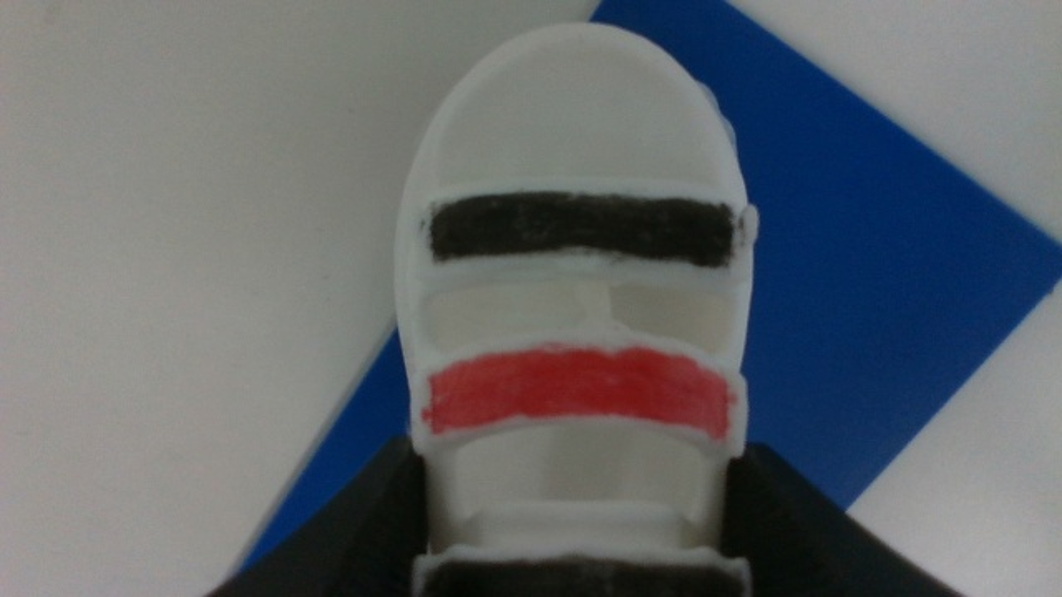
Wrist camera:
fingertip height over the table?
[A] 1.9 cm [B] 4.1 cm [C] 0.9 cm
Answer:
B
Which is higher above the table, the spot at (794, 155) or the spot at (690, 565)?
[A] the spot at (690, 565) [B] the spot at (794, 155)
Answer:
A
